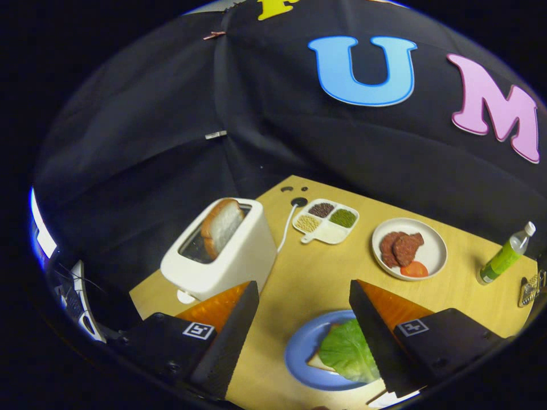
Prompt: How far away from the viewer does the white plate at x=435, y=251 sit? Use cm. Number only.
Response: 32.1

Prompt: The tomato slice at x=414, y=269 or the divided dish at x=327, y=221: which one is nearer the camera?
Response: tomato slice

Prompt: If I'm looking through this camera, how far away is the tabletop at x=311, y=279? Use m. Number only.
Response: 0.356

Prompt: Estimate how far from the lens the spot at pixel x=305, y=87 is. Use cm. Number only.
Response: 51.3

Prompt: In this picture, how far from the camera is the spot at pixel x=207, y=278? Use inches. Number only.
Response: 8.8

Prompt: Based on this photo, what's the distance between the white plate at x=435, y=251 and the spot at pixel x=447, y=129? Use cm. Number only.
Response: 38.3

